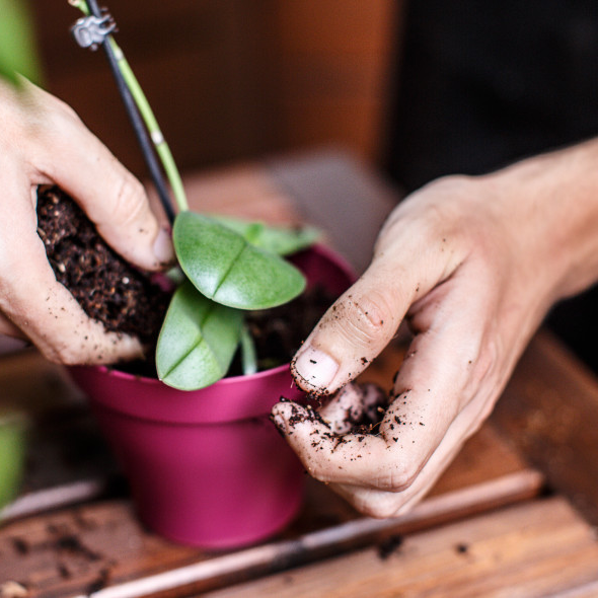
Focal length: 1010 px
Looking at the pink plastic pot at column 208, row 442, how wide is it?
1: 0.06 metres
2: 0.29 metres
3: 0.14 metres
3
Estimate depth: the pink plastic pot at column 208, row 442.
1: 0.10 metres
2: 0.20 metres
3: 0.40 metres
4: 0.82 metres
3
